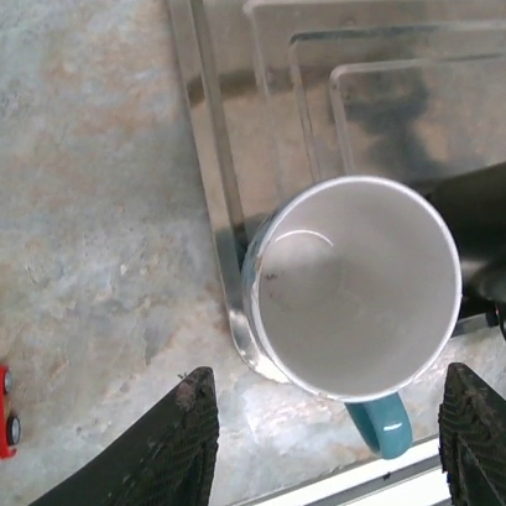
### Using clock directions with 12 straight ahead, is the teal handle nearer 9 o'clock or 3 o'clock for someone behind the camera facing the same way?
3 o'clock

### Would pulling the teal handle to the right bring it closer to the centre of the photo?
no

